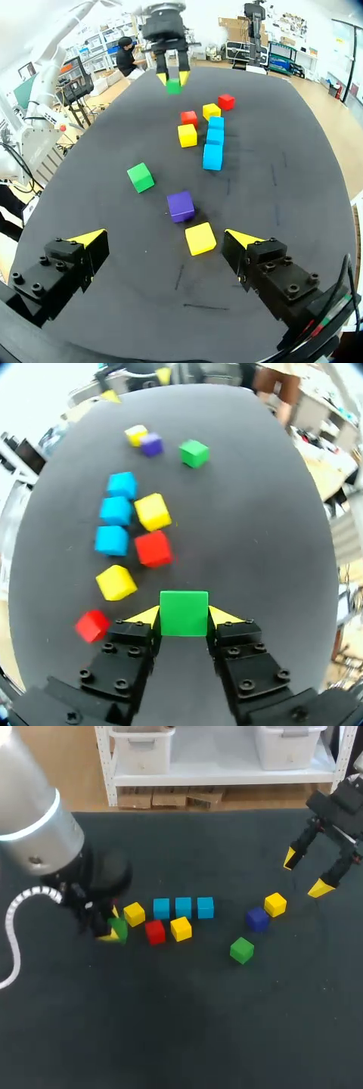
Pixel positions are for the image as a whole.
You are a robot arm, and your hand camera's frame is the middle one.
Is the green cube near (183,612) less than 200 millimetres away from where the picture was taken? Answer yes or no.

yes

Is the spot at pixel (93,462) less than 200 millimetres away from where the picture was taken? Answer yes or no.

no

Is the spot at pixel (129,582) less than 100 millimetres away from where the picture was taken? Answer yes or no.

no

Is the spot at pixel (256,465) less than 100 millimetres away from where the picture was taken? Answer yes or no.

no

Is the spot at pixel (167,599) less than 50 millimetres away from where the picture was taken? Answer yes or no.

no

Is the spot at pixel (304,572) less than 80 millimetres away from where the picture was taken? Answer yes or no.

no

